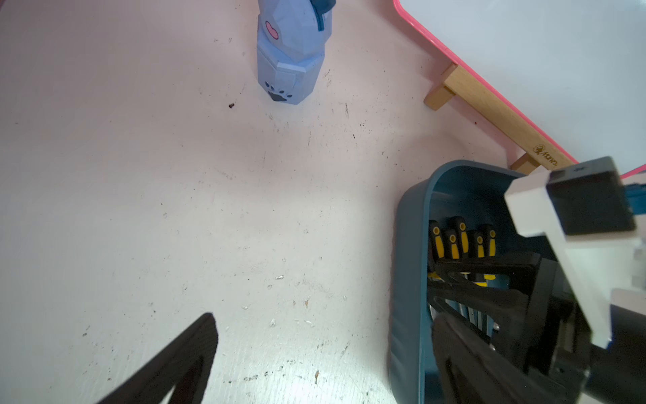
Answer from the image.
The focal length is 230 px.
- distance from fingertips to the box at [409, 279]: 140mm.
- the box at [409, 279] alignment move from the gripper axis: Right 79mm and down 69mm.
